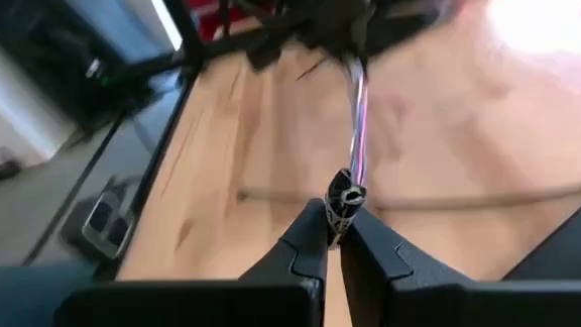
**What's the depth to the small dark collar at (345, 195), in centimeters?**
~8.1 cm.

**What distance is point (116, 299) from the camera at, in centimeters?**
~3.4 cm.

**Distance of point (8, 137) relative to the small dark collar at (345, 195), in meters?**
~3.204 m.

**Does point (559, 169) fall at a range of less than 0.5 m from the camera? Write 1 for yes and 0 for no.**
1

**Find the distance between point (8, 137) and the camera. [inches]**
~97.8 in.

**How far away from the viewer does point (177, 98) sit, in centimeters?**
~57.4 cm.

